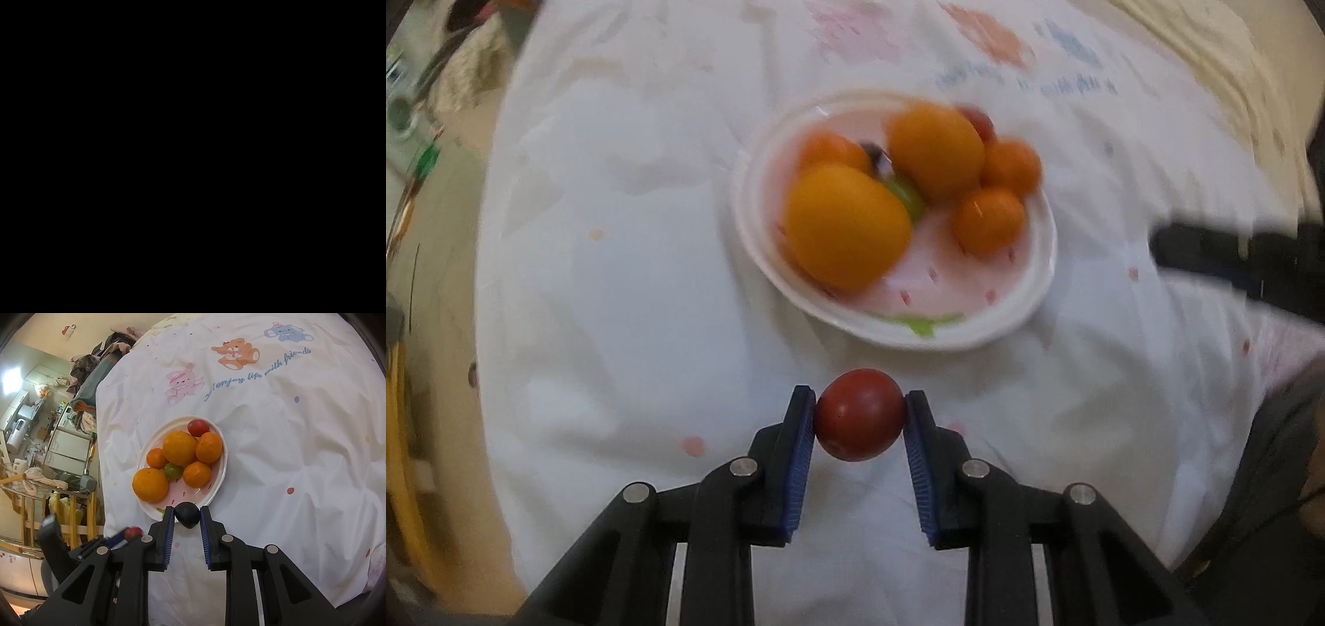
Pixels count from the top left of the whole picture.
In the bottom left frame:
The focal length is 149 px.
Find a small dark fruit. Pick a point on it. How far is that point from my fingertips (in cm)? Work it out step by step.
Where the fingertips would meet: pixel (188, 514), depth ~ 12.9 cm
Small dark fruit: pixel (187, 515), depth ~ 11.8 cm
Forward = object depth - fingertip depth = 11.8 - 12.9 = -1.1 cm
Right of the fingertips ~ 0.0 cm
Down from the fingertips ~ -0.2 cm
Straight-line distance = sqrt(forward**2 + right**2 + down**2) = sqrt((-1.1)**2 + 0.0**2 + (-0.2)**2) = 1.1 cm
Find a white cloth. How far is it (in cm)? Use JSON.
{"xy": [290, 433], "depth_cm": 16.4}
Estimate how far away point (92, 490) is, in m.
1.648
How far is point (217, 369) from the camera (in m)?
0.256
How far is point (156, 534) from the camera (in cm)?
8.6
